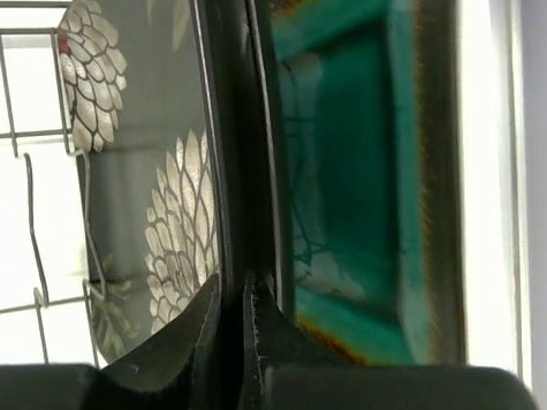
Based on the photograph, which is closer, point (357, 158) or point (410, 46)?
point (410, 46)

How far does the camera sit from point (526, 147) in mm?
453

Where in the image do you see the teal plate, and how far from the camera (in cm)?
(355, 173), 19.2 cm

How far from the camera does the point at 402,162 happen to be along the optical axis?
169mm

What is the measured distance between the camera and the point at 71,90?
266 millimetres

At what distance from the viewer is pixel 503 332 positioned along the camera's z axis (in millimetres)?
449

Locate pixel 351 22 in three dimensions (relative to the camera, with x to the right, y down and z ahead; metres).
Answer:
(0.030, -0.071, 0.180)

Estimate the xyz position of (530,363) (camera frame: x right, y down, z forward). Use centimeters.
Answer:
(27.0, 16.7, 48.0)

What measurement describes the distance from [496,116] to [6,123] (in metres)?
0.404

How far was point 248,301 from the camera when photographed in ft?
0.373

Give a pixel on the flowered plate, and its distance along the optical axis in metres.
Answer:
[149,115], 0.189 metres

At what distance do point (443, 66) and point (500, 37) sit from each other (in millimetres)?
336

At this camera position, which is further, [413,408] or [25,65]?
[25,65]

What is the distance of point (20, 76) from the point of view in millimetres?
285

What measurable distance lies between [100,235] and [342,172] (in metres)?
0.159

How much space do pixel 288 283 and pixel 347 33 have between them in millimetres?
110

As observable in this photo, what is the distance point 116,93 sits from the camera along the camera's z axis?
21.5 centimetres

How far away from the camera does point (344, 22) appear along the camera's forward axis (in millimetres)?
184
